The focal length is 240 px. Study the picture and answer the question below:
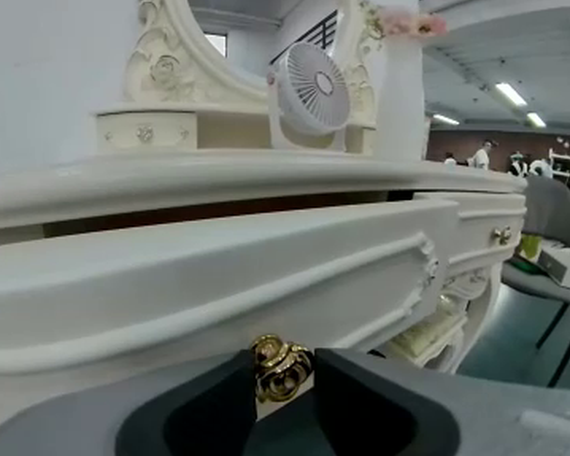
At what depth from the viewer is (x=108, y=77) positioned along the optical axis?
0.38 metres

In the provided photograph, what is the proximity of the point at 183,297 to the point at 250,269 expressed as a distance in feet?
0.11

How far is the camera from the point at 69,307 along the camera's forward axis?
0.08m

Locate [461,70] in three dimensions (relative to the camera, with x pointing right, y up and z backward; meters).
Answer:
(3.274, 2.959, -3.425)

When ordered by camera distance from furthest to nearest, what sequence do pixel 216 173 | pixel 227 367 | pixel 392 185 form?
pixel 392 185, pixel 216 173, pixel 227 367

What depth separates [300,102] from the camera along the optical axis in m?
0.31

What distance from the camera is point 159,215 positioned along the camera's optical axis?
13.3 cm

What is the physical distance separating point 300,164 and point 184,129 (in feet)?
0.99

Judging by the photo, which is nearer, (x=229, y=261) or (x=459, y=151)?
(x=229, y=261)

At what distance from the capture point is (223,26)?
327.3 centimetres

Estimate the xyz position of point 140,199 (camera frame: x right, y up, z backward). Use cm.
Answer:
(-7.9, 1.6, -11.9)

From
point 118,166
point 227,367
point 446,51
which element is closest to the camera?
point 227,367

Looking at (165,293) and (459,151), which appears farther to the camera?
(459,151)

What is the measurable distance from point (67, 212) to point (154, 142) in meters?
0.30

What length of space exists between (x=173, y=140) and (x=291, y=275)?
0.35 metres

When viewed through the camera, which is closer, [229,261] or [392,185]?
[229,261]

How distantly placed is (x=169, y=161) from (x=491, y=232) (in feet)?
1.39

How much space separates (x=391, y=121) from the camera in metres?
0.39

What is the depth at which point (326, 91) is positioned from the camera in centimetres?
33.8

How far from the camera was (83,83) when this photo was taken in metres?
0.36

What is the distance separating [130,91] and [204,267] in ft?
1.63

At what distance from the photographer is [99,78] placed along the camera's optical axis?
37.4 centimetres

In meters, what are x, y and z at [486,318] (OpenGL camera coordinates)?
(0.544, -0.241, -0.510)
